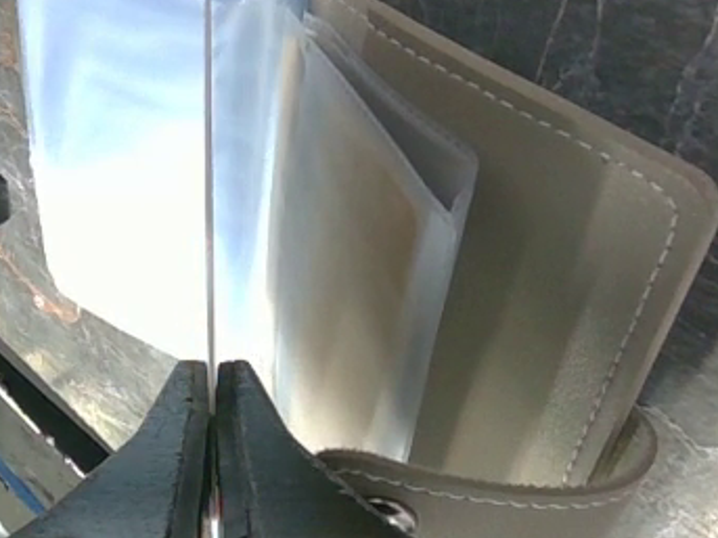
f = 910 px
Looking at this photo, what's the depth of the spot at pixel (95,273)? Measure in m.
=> 0.205 meters.
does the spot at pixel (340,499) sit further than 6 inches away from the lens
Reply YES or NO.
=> NO.
